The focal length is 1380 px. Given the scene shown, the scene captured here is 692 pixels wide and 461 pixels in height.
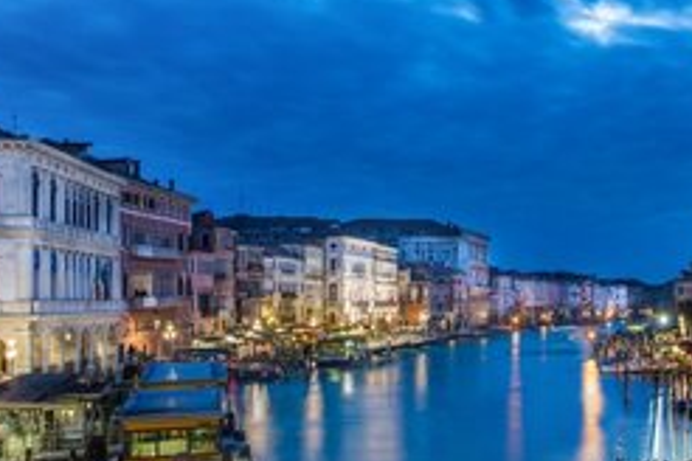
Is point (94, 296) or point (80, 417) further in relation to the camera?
point (94, 296)

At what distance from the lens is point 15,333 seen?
165ft

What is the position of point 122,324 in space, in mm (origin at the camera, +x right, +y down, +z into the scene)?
(-10470, 4406, 67905)

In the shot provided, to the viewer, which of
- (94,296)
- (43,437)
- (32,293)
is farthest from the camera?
(94,296)

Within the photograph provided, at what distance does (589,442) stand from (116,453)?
22.4 m

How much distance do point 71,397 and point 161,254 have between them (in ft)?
133

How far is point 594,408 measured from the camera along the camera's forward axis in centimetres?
7250

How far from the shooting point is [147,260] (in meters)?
77.1

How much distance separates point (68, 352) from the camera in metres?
56.5

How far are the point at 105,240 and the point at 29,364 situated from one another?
13.5 meters

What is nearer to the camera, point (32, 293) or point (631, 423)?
point (32, 293)

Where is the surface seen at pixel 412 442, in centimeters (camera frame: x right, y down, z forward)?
(271, 852, 5619)

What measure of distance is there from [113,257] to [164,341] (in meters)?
15.0

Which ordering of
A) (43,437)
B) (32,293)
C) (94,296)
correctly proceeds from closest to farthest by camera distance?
1. (43,437)
2. (32,293)
3. (94,296)

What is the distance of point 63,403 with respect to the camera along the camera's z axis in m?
39.1

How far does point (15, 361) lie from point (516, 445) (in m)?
19.2

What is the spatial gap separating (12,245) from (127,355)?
19397 millimetres

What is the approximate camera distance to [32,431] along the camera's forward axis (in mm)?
39734

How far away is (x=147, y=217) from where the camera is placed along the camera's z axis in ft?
253

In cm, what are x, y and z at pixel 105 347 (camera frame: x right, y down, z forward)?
(-1040, 505, 6288)

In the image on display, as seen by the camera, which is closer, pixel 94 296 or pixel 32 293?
pixel 32 293

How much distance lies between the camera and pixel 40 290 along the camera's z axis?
51679 millimetres

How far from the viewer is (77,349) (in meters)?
57.7
